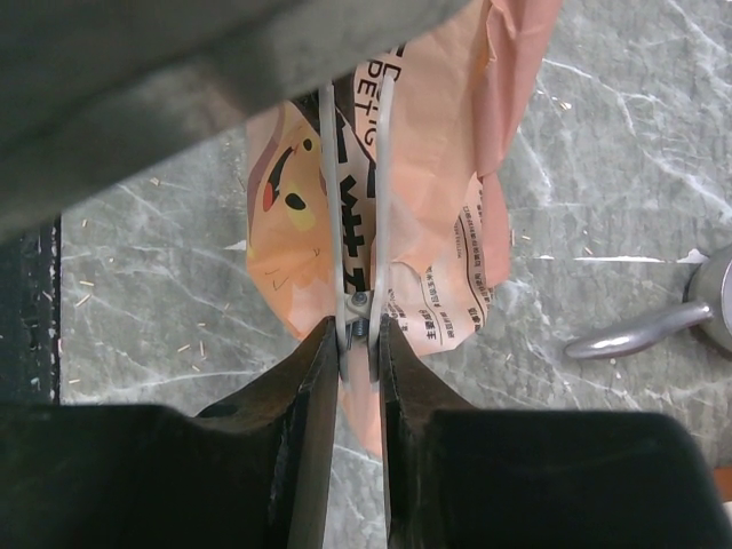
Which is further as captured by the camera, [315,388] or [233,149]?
[233,149]

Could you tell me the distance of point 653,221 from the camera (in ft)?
0.991

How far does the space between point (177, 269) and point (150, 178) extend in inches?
2.32

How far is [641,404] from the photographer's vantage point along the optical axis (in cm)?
30.6

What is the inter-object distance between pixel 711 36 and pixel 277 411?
379 millimetres

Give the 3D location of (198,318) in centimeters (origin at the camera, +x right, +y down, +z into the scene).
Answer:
(-11.2, 3.0, 28.4)

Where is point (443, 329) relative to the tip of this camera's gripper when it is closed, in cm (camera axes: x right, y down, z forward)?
(3.9, 1.0, 7.4)

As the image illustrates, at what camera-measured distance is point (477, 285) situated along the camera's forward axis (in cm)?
22.9

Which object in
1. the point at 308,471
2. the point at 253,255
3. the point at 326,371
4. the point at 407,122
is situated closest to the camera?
the point at 308,471

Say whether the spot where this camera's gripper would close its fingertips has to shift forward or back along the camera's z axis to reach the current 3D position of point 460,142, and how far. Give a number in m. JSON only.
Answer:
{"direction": "forward", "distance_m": 0.035}

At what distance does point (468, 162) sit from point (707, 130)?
225 mm

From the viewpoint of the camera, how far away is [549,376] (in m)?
0.301

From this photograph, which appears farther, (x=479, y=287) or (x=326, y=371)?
(x=479, y=287)

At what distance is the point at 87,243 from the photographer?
27.8 centimetres

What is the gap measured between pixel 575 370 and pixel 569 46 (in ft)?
0.707

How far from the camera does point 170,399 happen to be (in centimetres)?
28.5

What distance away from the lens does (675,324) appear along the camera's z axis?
0.269 metres

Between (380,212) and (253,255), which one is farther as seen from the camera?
(253,255)

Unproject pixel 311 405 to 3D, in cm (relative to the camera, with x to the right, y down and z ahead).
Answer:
(-1.1, 2.4, 8.2)

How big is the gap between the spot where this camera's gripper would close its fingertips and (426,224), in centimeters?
7.3

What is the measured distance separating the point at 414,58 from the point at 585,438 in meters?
0.163

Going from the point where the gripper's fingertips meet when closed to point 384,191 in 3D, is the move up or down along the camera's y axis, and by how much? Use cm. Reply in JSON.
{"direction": "up", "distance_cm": 4.3}

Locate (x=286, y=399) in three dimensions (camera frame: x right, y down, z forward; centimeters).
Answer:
(-1.6, 2.3, 8.0)

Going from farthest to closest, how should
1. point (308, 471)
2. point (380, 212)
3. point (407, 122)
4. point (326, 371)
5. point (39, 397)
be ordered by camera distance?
point (39, 397) > point (407, 122) > point (380, 212) > point (326, 371) > point (308, 471)

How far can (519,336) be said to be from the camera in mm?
299

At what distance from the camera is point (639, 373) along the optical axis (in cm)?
30.5

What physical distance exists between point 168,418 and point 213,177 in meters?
0.271
